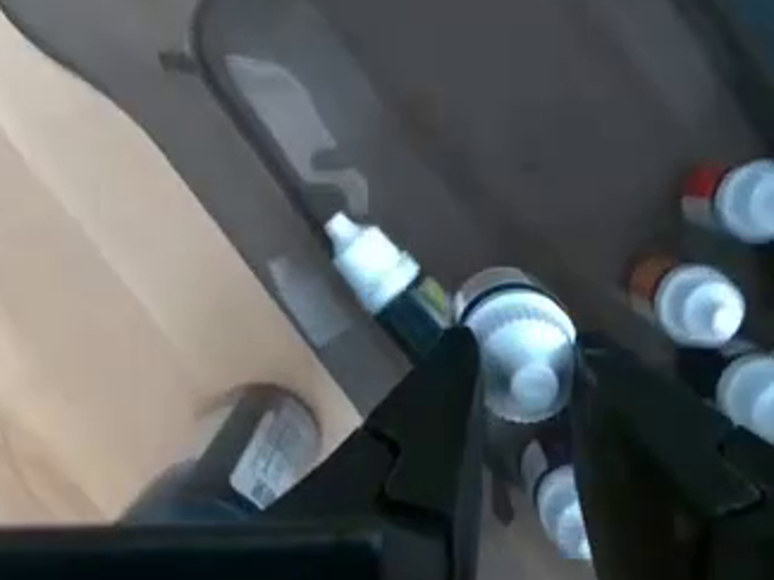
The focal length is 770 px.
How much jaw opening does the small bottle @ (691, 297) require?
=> 1.8cm
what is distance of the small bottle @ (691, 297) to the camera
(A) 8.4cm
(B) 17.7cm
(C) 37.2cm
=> (B)
